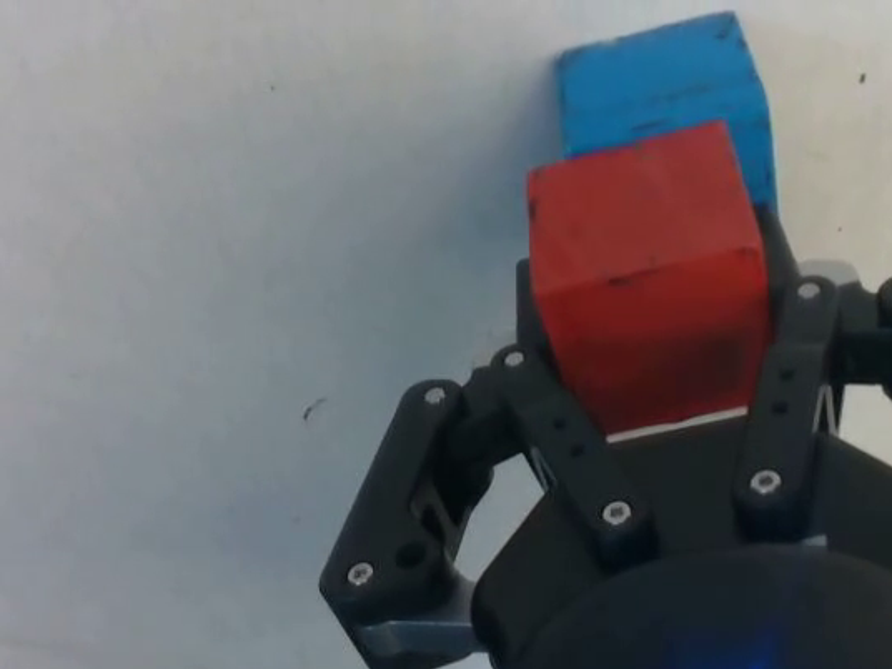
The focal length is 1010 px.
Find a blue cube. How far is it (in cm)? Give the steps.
Pixel: (669, 92)
Opposite edges: (561, 129), (769, 109)
Apparent size = sqrt((769 - 561)^2 + (129 - 109)^2) = 209 px
Real size: about 5.0 cm
Depth = focal length * real size / apparent size = 1010 * 5.0 / 209 = 24.2 cm
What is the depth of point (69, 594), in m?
0.466
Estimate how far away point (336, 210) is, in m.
0.318
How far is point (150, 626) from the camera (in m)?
0.485
